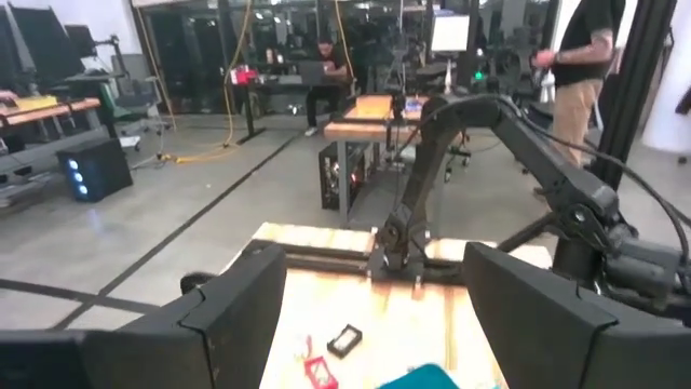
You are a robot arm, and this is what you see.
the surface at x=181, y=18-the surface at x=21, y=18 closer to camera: The surface at x=21, y=18
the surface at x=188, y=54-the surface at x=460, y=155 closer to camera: The surface at x=460, y=155
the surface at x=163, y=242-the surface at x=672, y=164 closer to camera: The surface at x=163, y=242
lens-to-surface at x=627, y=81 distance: 0.68 m
